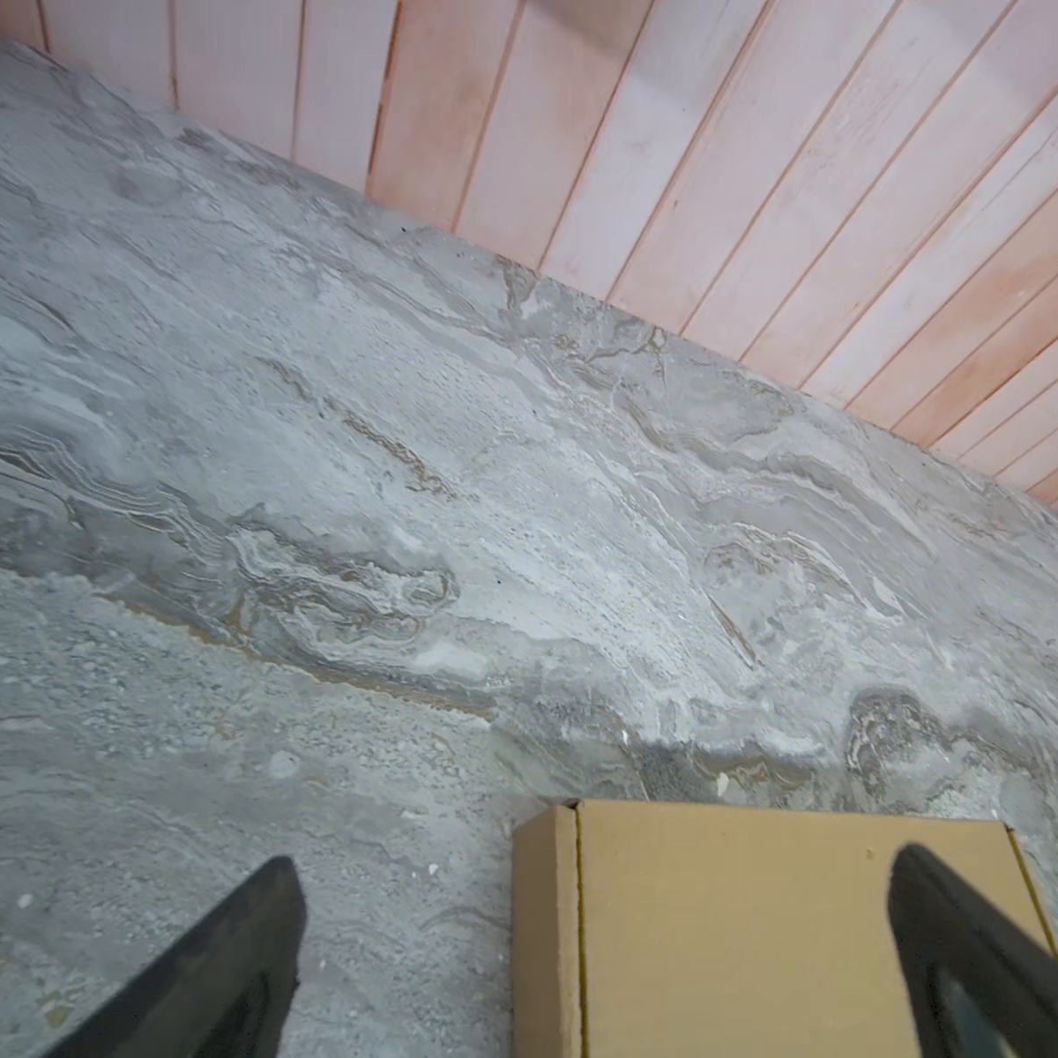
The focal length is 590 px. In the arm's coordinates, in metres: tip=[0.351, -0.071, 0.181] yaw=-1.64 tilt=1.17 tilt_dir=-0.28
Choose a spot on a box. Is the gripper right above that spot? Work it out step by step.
Box: at (703, 935)
Spot straight below the gripper: (381, 972)
Offset right in the picture ≈ 0.107 m
Offset up in the picture ≈ 0.010 m
Picture right, in the arm's axes = (cos(yaw), sin(yaw)) = (cos(-1.64), sin(-1.64)) = (-0.069, -0.998)
Picture up, in the arm's axes = (-sin(yaw), cos(yaw)) = (0.998, -0.069)
Move = offset right × picture right + offset up × picture up = 0.107 × (-0.069, -0.998) + 0.010 × (0.998, -0.069) = (0.003, -0.107) m
Target = tip + move = (0.351, -0.071) + (0.003, -0.107) = (0.354, -0.178) m
Length of the move = √(0.003² + (-0.107)²) = 0.107 m
Lined up (within 0.02 m)? 0.107 ≥ 0.02, so no
